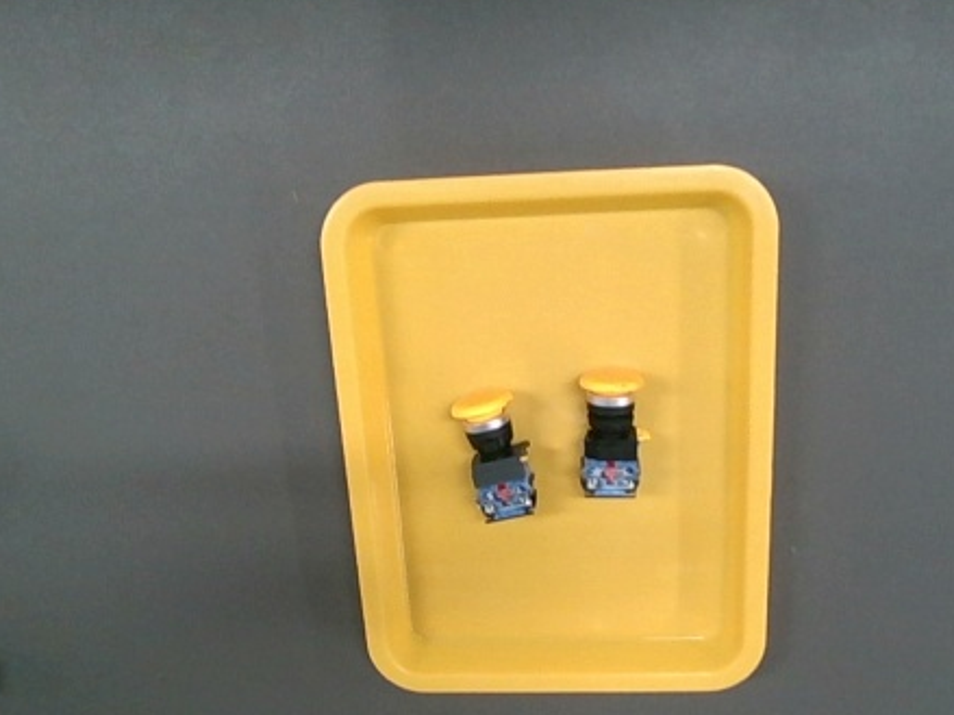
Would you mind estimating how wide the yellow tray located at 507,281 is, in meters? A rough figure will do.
0.26 meters
